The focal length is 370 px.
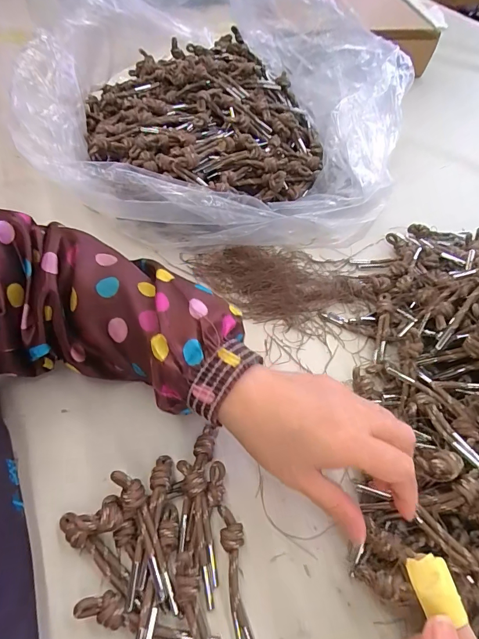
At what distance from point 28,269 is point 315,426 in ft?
0.766

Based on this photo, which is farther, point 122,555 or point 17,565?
point 122,555

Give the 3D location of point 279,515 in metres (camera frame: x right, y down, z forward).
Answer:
(0.030, 0.145, 0.287)

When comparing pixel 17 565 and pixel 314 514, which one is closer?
pixel 17 565

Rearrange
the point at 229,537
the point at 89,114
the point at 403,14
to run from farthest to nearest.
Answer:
the point at 403,14 > the point at 89,114 > the point at 229,537

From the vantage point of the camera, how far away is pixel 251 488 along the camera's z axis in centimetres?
29.5

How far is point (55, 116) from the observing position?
1.404 feet

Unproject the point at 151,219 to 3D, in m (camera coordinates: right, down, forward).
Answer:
(-0.091, -0.105, 0.383)

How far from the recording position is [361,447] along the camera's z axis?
22.9 cm

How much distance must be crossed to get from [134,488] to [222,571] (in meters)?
0.084

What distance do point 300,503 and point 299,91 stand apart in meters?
0.533

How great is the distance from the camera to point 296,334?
1.225 feet

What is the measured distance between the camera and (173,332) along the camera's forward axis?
0.257 m

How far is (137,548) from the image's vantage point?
0.851 ft

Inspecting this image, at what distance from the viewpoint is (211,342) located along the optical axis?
0.258 metres

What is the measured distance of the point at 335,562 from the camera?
274 millimetres

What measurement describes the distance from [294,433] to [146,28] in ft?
1.983

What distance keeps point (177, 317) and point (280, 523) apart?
0.170 metres

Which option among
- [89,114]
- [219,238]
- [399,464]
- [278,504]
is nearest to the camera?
[399,464]

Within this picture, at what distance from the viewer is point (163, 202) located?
368mm

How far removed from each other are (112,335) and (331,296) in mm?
221

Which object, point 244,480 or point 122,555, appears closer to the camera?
point 122,555

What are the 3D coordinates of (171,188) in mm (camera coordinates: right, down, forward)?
(-67, -130, 360)
